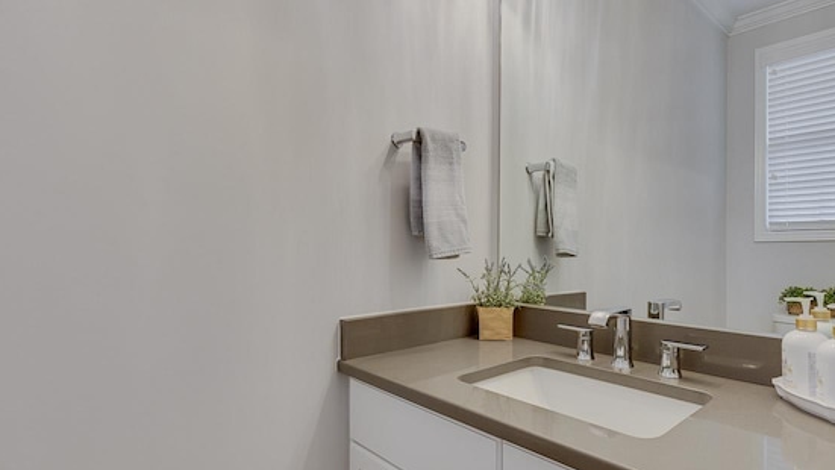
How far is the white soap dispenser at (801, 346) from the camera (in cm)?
83.2
